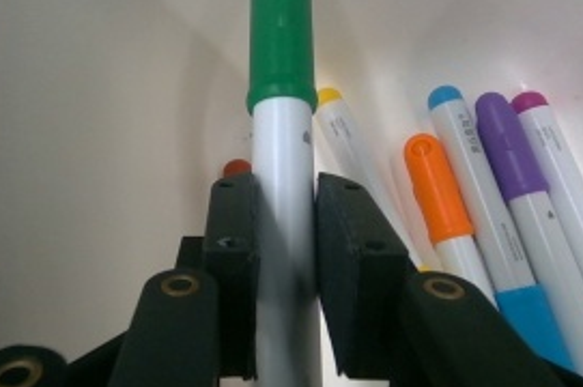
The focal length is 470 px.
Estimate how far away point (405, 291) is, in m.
0.068
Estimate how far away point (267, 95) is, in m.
0.107
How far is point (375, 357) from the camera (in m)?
0.075
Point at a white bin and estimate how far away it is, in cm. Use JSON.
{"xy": [502, 5], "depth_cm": 18.6}
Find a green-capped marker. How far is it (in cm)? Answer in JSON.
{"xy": [280, 74], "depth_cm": 10.7}
